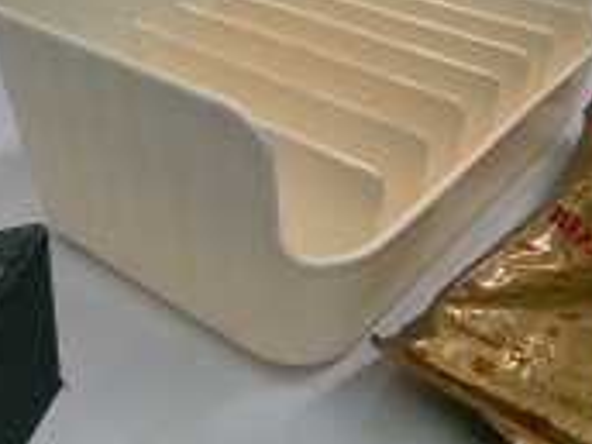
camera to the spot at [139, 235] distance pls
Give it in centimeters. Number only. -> 22.7
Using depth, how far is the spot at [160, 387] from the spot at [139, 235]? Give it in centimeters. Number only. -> 4.6
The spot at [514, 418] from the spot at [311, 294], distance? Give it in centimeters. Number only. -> 6.3
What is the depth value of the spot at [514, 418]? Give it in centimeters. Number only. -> 19.9
